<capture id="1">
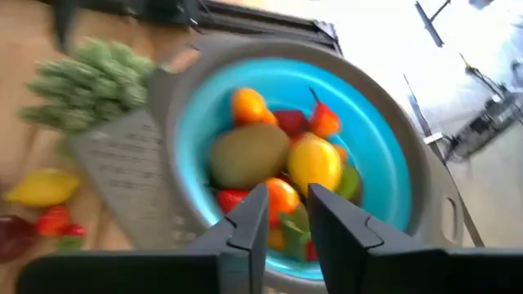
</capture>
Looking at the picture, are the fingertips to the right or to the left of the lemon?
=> right
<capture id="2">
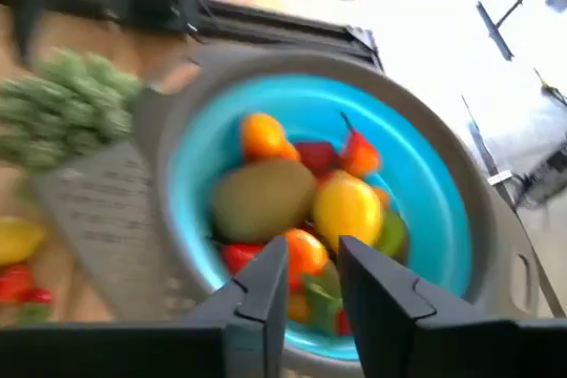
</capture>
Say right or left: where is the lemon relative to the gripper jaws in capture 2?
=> left
